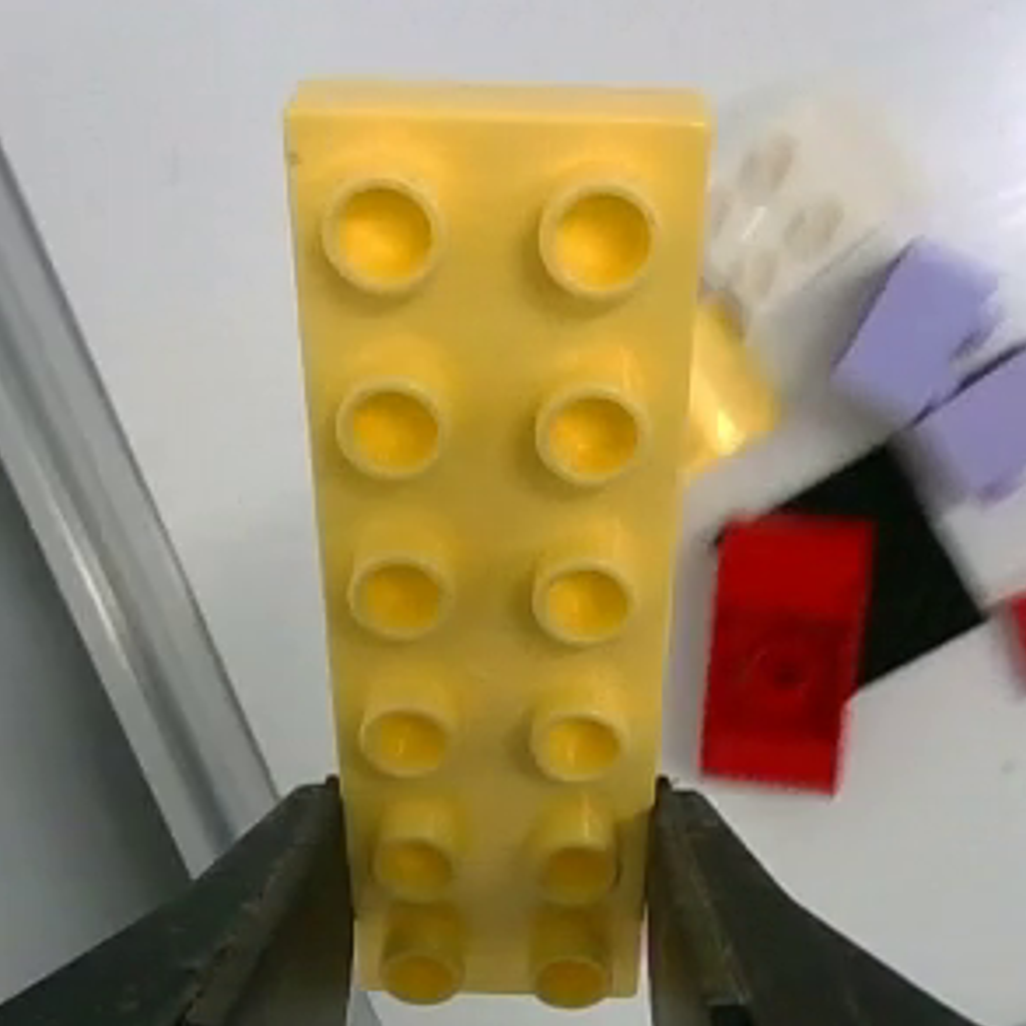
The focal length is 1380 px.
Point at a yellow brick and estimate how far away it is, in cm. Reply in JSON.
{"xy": [498, 243], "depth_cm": 10.3}
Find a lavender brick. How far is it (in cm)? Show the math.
Pixel: (926, 320)
Edges: (877, 412), (962, 259)
Apparent span = √((962 − 877)² + (412 − 259)²) = 175 px
True span ≈ 3.4 cm
Distance = focal length × true span / apparent span = 1380 × 3.4 / 175 = 26.8 cm
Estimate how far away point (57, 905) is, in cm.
37.1
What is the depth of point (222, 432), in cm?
33.2
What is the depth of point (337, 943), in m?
0.132
